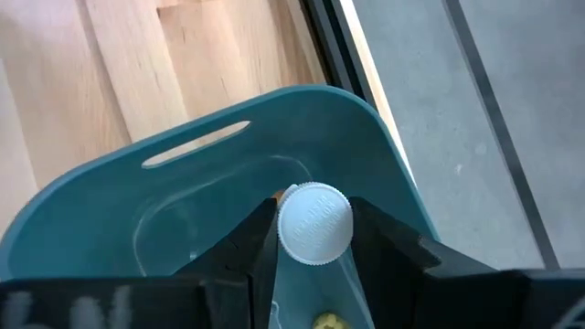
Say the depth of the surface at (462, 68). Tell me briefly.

Depth: 118.6 cm.

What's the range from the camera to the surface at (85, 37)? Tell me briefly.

17.5 cm.

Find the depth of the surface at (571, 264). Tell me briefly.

118.0 cm from the camera.

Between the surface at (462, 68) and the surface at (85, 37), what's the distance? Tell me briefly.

Around 133.2 cm.

